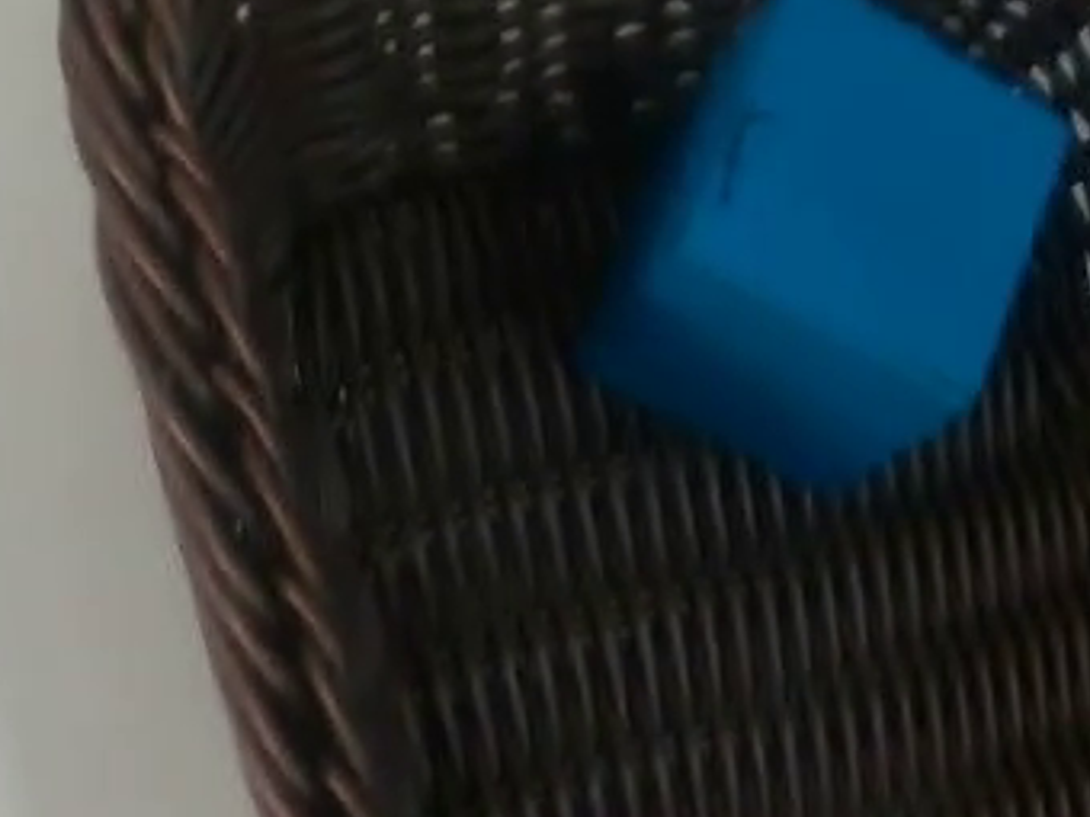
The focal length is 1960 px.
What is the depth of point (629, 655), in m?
0.318
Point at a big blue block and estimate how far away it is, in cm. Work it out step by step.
Position in the image: (825, 261)
Edges: (735, 447), (938, 41)
Size in pixels = sqrt((938 - 735)^2 + (447 - 41)^2) = 454 px
Physical size: about 6.9 cm
Distance = focal length * physical size / size in pixels = 1960 * 6.9 / 454 = 29.8 cm
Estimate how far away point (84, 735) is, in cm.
30.1
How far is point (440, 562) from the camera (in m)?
0.311
